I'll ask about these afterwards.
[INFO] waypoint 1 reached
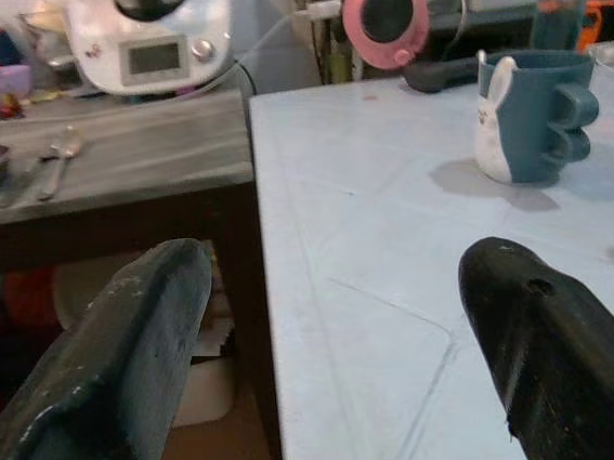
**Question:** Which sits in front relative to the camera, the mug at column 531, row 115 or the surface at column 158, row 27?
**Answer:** mug at column 531, row 115

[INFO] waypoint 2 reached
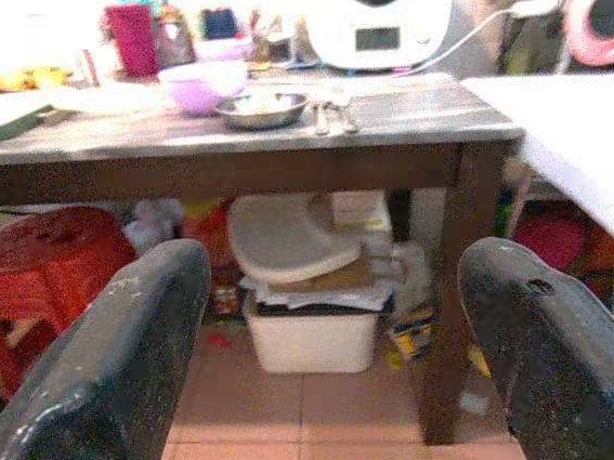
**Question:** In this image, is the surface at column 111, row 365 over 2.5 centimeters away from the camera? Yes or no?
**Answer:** Yes.

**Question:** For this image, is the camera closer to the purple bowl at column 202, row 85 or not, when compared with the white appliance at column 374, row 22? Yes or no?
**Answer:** Yes.

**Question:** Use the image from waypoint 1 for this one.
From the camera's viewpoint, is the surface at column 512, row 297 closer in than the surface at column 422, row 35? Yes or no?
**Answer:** Yes.

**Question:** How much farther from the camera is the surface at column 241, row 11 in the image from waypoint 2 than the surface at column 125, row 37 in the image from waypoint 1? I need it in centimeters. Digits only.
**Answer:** 32.9

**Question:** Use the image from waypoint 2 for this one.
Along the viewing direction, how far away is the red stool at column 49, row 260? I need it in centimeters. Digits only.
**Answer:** 84.3

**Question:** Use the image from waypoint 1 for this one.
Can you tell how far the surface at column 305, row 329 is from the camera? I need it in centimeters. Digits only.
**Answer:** 24.3

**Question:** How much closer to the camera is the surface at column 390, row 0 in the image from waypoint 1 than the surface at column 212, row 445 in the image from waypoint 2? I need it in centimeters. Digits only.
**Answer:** 29.1

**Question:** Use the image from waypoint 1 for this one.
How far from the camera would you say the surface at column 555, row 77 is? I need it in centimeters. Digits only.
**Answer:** 30.3

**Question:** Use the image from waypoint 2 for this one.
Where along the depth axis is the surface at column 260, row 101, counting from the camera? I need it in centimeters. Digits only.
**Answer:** 66.9

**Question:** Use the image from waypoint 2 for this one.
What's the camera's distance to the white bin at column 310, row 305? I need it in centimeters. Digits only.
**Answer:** 100.8

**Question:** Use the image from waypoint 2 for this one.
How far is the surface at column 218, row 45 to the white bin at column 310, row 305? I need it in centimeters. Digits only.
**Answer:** 66.6

